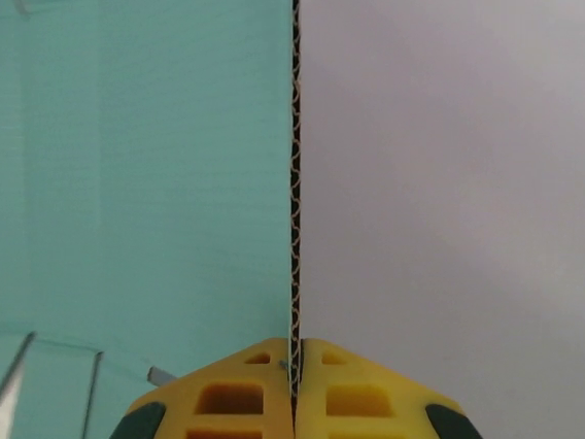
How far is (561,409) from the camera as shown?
6.76 inches

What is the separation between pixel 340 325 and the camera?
18.5cm

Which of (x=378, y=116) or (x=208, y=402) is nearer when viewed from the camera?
(x=208, y=402)

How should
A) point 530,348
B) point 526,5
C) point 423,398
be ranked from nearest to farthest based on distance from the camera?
point 423,398 < point 530,348 < point 526,5

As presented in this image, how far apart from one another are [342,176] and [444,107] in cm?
7.3

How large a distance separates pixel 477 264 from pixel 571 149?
88 millimetres

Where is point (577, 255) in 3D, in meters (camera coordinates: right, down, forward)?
(0.140, 0.017, 0.194)

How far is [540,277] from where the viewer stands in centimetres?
19.1

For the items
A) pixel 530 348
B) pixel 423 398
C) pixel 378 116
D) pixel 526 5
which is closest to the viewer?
pixel 423 398

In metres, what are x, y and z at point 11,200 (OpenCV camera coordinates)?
(-0.141, -0.010, 0.201)

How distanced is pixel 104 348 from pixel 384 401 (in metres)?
0.154

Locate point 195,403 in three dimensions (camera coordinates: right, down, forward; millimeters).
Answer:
(-16, 30, 65)

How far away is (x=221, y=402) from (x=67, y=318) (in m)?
0.148

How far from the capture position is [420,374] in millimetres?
177

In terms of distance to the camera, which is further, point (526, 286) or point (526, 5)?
point (526, 5)

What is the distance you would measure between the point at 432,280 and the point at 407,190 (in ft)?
0.156

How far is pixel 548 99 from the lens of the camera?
225 mm

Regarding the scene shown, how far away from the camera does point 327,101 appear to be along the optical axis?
0.225 m

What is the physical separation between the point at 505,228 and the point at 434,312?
58mm

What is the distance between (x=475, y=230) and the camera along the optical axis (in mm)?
199

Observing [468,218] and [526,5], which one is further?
[526,5]

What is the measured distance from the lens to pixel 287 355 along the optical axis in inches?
3.25

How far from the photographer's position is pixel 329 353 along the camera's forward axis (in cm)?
8.3
